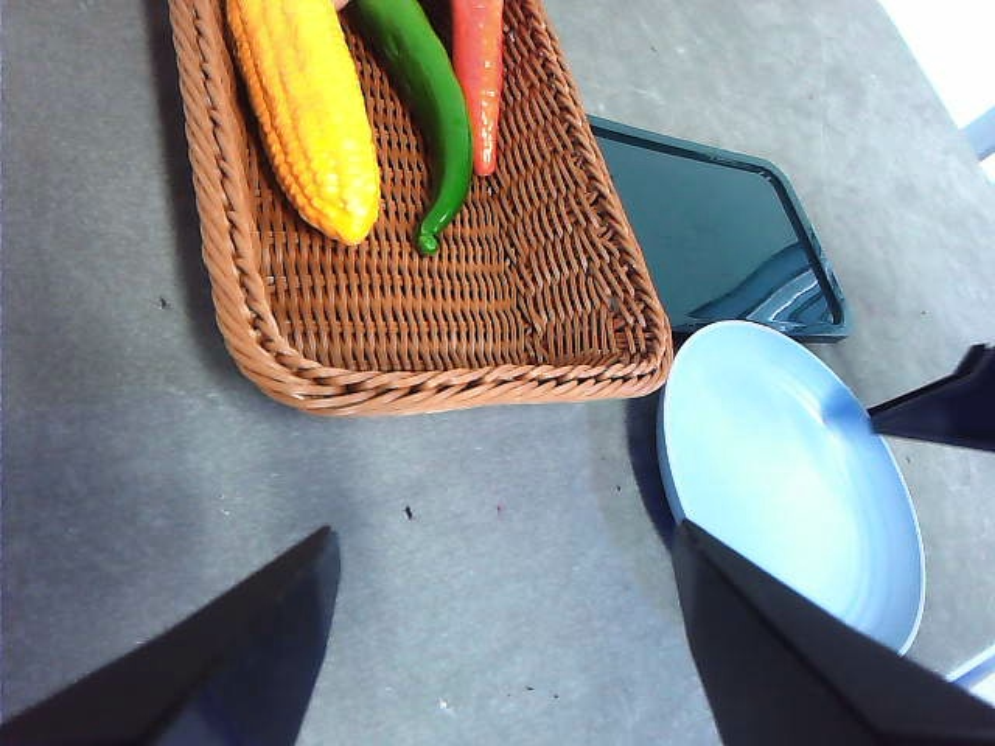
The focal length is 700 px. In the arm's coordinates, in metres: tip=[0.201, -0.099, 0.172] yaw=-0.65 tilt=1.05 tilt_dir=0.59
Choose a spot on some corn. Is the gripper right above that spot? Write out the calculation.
Corn: pixel (313, 109)
Going straight down, the gripper lands at: (288, 699)
Gap right in the picture ≈ -0.043 m (measured in the arm's xy plane; from this camera angle, the point appears right of the landing spot)
Gap up in the picture ≈ 0.204 m
Picture right, in the arm's axes = (cos(yaw), sin(yaw)) = (cos(-0.65), sin(-0.65)) = (0.796, -0.605)
Picture up, in the arm's axes = (-sin(yaw), cos(yaw)) = (0.605, 0.796)
Move = gap right × picture right + gap up × picture up = -0.043 × (0.796, -0.605) + 0.204 × (0.605, 0.796) = (0.089, 0.188) m
Goal = tip + move = (0.201, -0.099) + (0.089, 0.188) = (0.290, 0.089) m
Distance to move = √(0.089² + 0.188²) = 0.208 m
Lined up (within 0.02 m)? 0.208 ≥ 0.02, so no
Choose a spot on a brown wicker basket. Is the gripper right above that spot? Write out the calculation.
Brown wicker basket: pixel (453, 333)
Going straight down, the gripper lands at: (288, 699)
Gap right in the picture ≈ 0.043 m
Gap up in the picture ≈ 0.156 m
Picture right, in the arm's axes = (cos(yaw), sin(yaw)) = (cos(-0.65), sin(-0.65)) = (0.796, -0.605)
Picture up, in the arm's axes = (-sin(yaw), cos(yaw)) = (0.605, 0.796)
Move = gap right × picture right + gap up × picture up = 0.043 × (0.796, -0.605) + 0.156 × (0.605, 0.796) = (0.129, 0.098) m
Goal = tip + move = (0.201, -0.099) + (0.129, 0.098) = (0.330, -0.001) m
Distance to move = √(0.129² + 0.098²) = 0.162 m
Lined up (within 0.02 m)? 0.162 ≥ 0.02, so no
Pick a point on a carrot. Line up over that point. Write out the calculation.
Carrot: pixel (479, 70)
Going straight down, the gripper lands at: (288, 699)
Gap right in the picture ≈ 0.031 m
Gap up in the picture ≈ 0.294 m
Picture right, in the arm's axes = (cos(yaw), sin(yaw)) = (cos(-0.65), sin(-0.65)) = (0.796, -0.605)
Picture up, in the arm's axes = (-sin(yaw), cos(yaw)) = (0.605, 0.796)
Move = gap right × picture right + gap up × picture up = 0.031 × (0.796, -0.605) + 0.294 × (0.605, 0.796) = (0.203, 0.215) m
Goal = tip + move = (0.201, -0.099) + (0.203, 0.215) = (0.404, 0.116) m
Distance to move = √(0.203² + 0.215²) = 0.296 m
Lined up to begin with (within 0.02 m)? 0.296 ≥ 0.02, so no
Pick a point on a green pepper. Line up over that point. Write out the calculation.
Green pepper: pixel (423, 109)
Going straight down, the gripper lands at: (288, 699)
Gap right in the picture ≈ 0.011 m
Gap up in the picture ≈ 0.272 m
Picture right, in the arm's axes = (cos(yaw), sin(yaw)) = (cos(-0.65), sin(-0.65)) = (0.796, -0.605)
Picture up, in the arm's axes = (-sin(yaw), cos(yaw)) = (0.605, 0.796)
Move = gap right × picture right + gap up × picture up = 0.011 × (0.796, -0.605) + 0.272 × (0.605, 0.796) = (0.173, 0.210) m
Goal = tip + move = (0.201, -0.099) + (0.173, 0.210) = (0.374, 0.111) m
Distance to move = √(0.173² + 0.210²) = 0.272 m
Lined up to begin with (within 0.02 m)? 0.272 ≥ 0.02, so no
